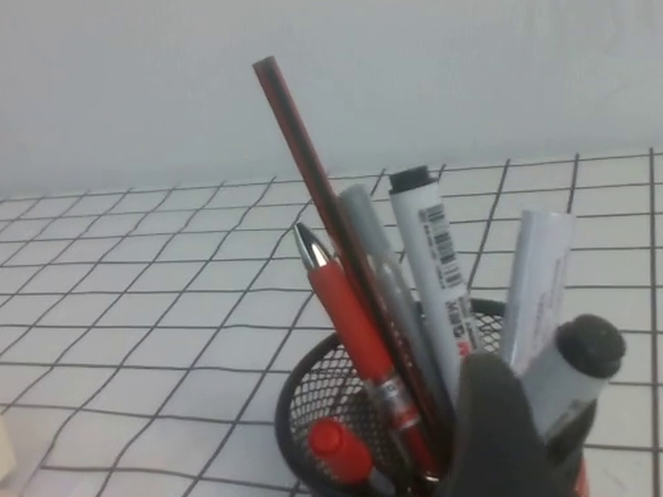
From the viewpoint, the spot at pixel (201, 433) is farther than the black cap at (592, 343) by approximately 22.1 centimetres.
Looking through the camera, the spot at pixel (157, 182) is about 73.5 centimetres away.
From the camera's viewpoint, the closer of the red pen at (353, 328) and the spot at pixel (537, 161) is the red pen at (353, 328).
As for the spot at pixel (630, 136) and the spot at pixel (272, 315), the farther away is the spot at pixel (630, 136).
In the depth comparison of the spot at pixel (421, 223) and the spot at pixel (32, 357), the closer one is the spot at pixel (421, 223).
The real-world distance between the red pen at (353, 328) and the spot at pixel (630, 136) is approximately 38.8 centimetres.
